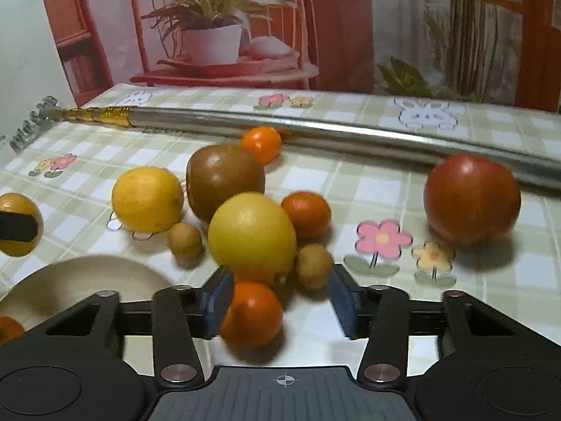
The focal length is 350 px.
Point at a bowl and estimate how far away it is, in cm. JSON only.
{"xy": [80, 279], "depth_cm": 22.5}
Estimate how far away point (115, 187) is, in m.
0.263
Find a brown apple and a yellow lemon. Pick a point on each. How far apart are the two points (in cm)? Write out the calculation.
Brown apple: at (223, 178), depth ≈ 24.2 cm
Yellow lemon: at (251, 238), depth ≈ 20.2 cm
Gap across the image ≈ 4.3 cm
Depth gap = 24.2 − 20.2 = 4.0 cm
Straight-line distance = √(gap across the image² + depth gap²) = √(4.3² + 4.0²) = 5.9 cm
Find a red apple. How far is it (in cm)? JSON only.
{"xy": [472, 198], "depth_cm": 19.6}
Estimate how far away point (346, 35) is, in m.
0.596
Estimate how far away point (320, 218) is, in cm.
24.1
